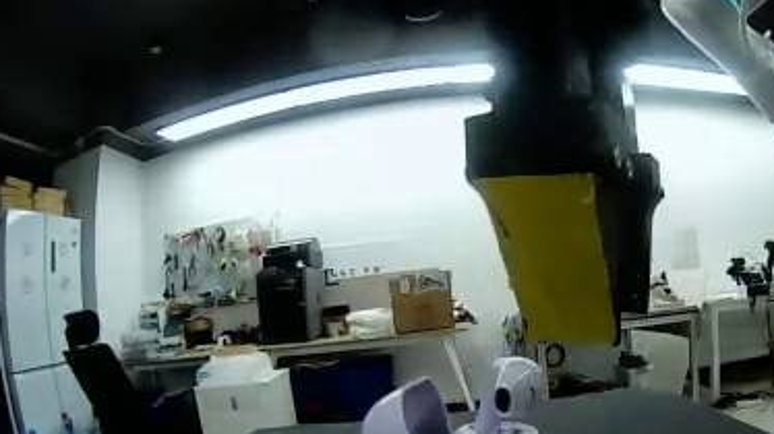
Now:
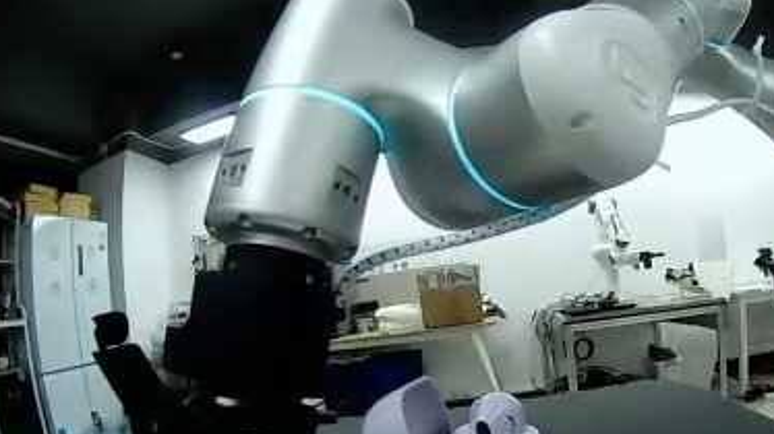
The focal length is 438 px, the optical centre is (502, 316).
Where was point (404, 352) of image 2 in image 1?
[374, 357]
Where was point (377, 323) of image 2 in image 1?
[348, 327]
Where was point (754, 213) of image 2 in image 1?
[727, 223]
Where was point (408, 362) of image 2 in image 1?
[378, 367]
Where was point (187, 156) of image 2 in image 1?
[162, 153]
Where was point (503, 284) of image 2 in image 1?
[475, 290]
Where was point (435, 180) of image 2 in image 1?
moved
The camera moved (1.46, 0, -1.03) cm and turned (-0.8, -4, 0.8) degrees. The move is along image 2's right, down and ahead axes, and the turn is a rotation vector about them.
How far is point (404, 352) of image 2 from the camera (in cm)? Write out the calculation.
Same point in image 1: (374, 357)
Lens distortion: small
Corrected for the turn = (374, 357) rotated by (0.8, 4, -0.8) degrees = (407, 352)
Parallax in x = 407 − 404 = 3 px, too small to triangulate
Estimated depth ≈ 294.4 cm
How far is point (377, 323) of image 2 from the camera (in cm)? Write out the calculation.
Same point in image 1: (348, 327)
Lens distortion: small
Corrected for the turn = (348, 327) rotated by (0.8, 4, -0.8) degrees = (382, 323)
Parallax in x = 382 − 377 = 5 px, too small to triangulate
Estimated depth ≈ 270.6 cm
